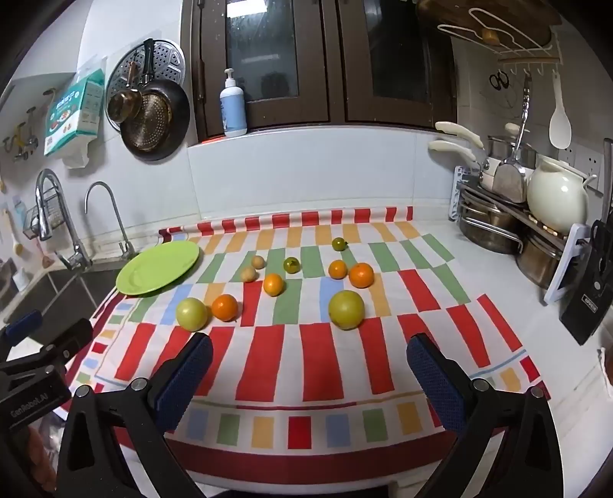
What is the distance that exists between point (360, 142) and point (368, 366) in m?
0.50

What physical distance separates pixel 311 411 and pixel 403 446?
0.10 meters

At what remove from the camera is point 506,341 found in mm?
239

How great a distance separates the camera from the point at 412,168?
0.56m

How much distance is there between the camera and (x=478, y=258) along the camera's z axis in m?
0.44

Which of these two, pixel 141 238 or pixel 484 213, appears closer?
pixel 484 213

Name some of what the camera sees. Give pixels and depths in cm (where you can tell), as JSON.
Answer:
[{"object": "yellow-green fruit", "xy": [345, 309], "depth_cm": 29.1}, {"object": "green plate", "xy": [159, 267], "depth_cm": 47.2}, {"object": "black knife block", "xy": [590, 291]}, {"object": "dish rack", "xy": [505, 207], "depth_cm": 37.6}]

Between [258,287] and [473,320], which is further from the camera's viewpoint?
[258,287]

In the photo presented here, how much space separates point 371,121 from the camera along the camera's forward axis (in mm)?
544

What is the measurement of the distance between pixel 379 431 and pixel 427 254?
37.1 cm

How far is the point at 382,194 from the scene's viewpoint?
0.59 metres

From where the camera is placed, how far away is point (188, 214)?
59.5 cm

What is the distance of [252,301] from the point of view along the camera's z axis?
1.210ft

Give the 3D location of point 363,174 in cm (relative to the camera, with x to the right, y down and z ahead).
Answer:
(13.8, -22.7, 56.4)

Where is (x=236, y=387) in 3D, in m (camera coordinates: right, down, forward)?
(-0.085, 0.143, 0.238)

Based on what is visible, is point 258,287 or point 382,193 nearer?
point 258,287

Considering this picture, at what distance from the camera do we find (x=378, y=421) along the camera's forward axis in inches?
7.58

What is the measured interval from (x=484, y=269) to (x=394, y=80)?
54.2 cm
